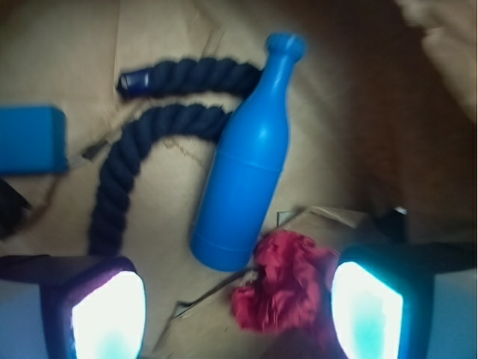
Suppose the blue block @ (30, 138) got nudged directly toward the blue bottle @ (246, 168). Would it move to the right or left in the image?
right
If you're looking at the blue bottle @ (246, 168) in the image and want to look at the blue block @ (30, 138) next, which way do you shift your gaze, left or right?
left
